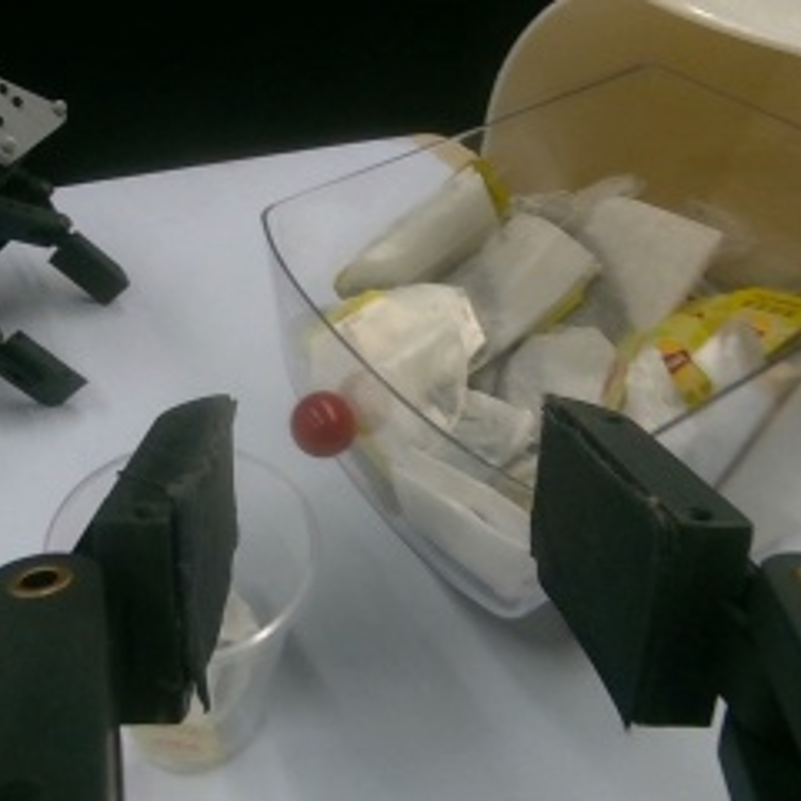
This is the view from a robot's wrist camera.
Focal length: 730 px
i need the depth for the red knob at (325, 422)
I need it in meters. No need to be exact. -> The camera is separated from the red knob at (325, 422) by 0.18 m.
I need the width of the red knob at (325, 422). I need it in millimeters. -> Edge to edge, the red knob at (325, 422) spans 17 mm.
